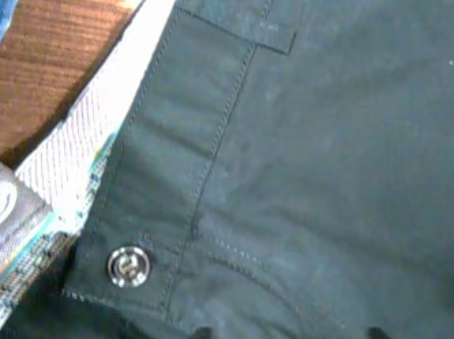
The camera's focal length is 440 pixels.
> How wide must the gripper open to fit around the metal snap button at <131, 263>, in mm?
16 mm
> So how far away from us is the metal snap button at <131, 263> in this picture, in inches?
7.1 in
